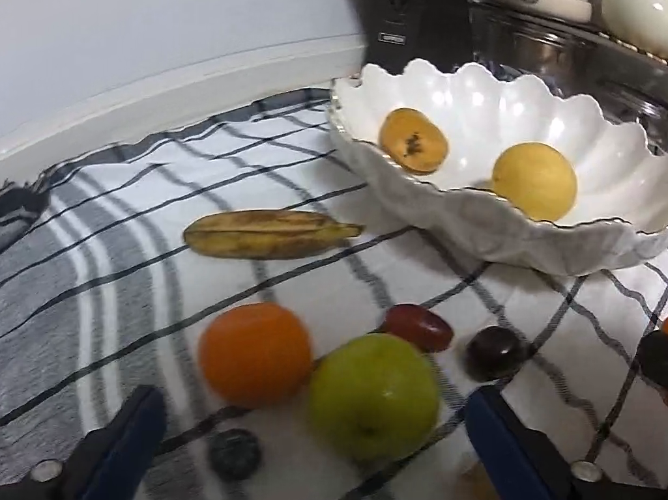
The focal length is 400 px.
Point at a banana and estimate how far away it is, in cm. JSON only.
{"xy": [252, 234], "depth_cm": 22.2}
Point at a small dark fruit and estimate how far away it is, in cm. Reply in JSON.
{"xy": [234, 451], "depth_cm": 13.9}
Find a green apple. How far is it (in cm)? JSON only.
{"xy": [375, 389], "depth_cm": 12.5}
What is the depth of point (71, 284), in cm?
22.6
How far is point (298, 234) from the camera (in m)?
0.220
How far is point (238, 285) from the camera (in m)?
0.221
